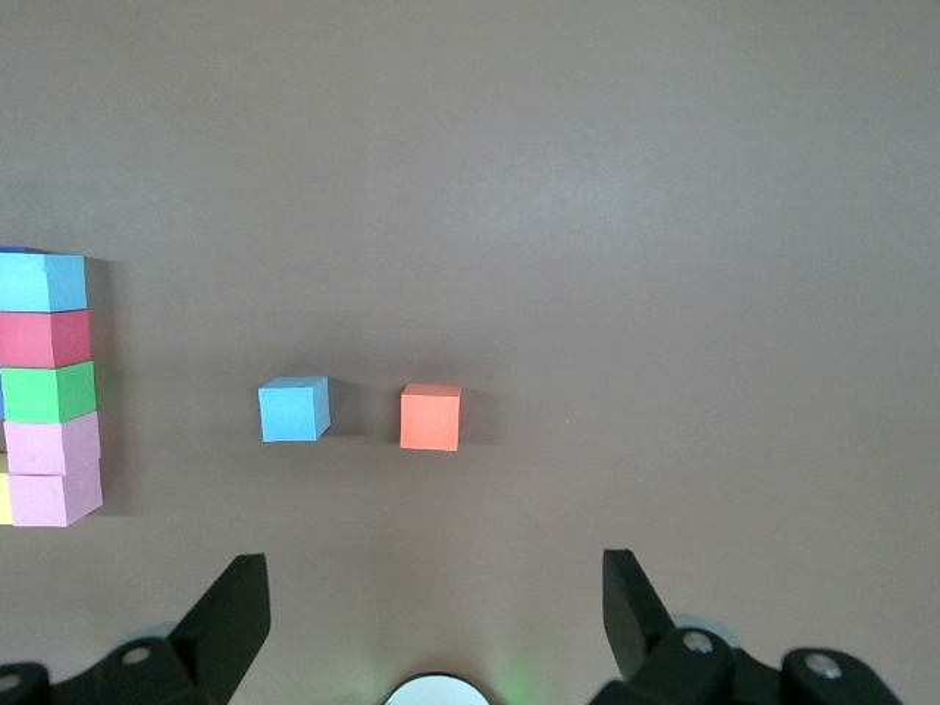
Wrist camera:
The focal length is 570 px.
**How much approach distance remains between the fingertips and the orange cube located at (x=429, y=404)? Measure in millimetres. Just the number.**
439

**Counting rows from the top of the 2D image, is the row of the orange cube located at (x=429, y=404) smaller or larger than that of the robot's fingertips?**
smaller

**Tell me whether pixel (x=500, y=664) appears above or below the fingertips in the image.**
below

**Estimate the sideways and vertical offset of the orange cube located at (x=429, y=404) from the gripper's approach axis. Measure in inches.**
1.2 to the left, then 1.7 down

